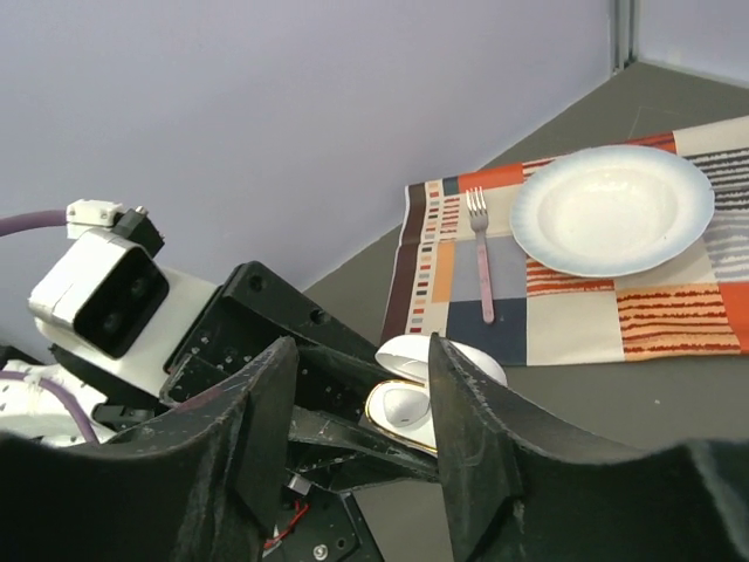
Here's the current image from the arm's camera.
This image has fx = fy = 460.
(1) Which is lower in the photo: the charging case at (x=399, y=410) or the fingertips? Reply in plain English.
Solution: In the photo, the charging case at (x=399, y=410) appears lower than the fingertips.
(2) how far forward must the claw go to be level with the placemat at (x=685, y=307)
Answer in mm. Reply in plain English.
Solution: The placemat at (x=685, y=307) lies ahead of the gripper tips, along the gripper axis, by 189 mm.
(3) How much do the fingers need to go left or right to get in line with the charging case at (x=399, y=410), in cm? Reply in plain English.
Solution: The arm's lateral step to align the jaws with the charging case at (x=399, y=410) is 1.4 cm right.
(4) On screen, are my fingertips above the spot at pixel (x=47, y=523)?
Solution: Yes.
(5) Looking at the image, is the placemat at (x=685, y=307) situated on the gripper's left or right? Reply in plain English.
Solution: With the gripper as reference, the placemat at (x=685, y=307) sits to the right.
